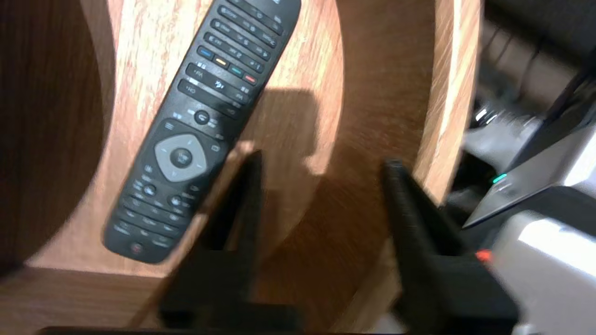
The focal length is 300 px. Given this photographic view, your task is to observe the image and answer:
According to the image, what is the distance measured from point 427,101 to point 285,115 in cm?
10.2

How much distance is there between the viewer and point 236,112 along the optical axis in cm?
20.3

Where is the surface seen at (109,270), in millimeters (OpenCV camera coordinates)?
(-147, 77, 232)

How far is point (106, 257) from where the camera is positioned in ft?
0.750

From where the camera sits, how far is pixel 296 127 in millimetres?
219

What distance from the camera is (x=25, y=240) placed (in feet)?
0.686

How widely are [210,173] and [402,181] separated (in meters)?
0.138

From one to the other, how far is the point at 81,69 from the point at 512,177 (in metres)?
0.338

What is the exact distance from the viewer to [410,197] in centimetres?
11.4

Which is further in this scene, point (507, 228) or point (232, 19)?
point (507, 228)

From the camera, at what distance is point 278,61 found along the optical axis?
204mm

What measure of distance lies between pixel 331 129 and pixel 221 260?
15.9 cm

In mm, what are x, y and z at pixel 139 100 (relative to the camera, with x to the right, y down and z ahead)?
(-110, -49, 206)

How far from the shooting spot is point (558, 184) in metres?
0.214

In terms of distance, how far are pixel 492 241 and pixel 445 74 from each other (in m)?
0.176

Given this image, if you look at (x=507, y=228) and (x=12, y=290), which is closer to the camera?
(x=12, y=290)

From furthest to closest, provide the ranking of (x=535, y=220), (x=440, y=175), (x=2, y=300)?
1. (x=535, y=220)
2. (x=2, y=300)
3. (x=440, y=175)

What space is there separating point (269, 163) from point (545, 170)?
8.24 inches

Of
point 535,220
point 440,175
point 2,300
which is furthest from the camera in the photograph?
point 535,220

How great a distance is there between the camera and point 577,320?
7.11 inches

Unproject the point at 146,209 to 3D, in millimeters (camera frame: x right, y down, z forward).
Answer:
(-107, 27, 210)

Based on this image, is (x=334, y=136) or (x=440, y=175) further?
(x=334, y=136)

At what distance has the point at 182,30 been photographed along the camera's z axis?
0.653ft
